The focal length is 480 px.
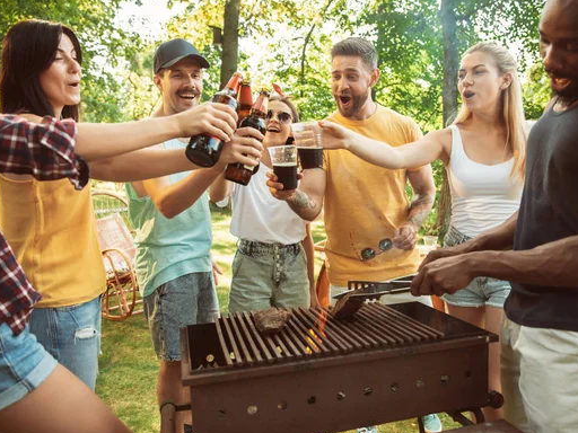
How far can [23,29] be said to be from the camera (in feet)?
7.88

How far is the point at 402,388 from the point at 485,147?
2.03 metres

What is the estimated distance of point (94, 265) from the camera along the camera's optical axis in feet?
8.28

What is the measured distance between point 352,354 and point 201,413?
58cm

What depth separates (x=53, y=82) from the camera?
245cm

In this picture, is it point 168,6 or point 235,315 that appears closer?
point 235,315

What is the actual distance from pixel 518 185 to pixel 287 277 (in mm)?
1805

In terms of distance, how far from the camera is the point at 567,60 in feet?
5.58

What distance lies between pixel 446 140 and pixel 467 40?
32.1ft

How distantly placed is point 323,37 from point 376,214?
19.8 metres

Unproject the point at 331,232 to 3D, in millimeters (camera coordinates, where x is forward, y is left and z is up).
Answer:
(3724, -333, -128)

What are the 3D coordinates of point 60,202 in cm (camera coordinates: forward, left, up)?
(232, 109, 7)

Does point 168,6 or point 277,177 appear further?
point 168,6

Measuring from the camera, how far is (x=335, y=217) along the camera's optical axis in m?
3.68

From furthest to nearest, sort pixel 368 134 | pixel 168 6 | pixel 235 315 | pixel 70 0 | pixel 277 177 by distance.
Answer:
pixel 168 6
pixel 70 0
pixel 368 134
pixel 277 177
pixel 235 315

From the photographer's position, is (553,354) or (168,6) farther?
(168,6)

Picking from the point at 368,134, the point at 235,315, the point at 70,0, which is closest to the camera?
the point at 235,315

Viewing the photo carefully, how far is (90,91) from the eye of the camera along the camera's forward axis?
1313cm

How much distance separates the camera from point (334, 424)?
1.83 meters

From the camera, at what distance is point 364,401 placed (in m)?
1.85

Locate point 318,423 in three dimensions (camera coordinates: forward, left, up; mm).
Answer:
(1804, -114, -784)

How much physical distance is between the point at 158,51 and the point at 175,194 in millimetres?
1372

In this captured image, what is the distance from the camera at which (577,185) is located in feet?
5.61
